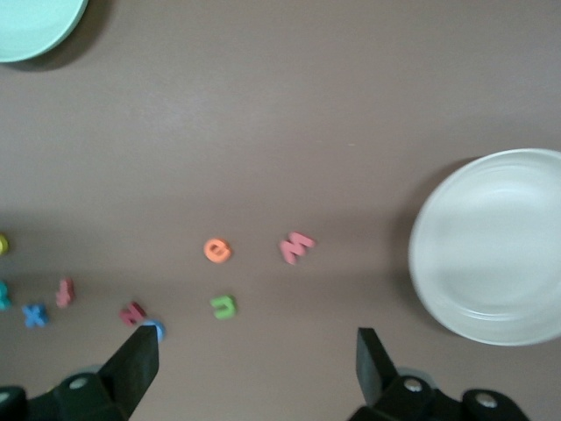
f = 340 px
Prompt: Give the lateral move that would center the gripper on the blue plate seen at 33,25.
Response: Left by 0.245 metres

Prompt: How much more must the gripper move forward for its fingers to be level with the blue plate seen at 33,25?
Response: 0.215 metres

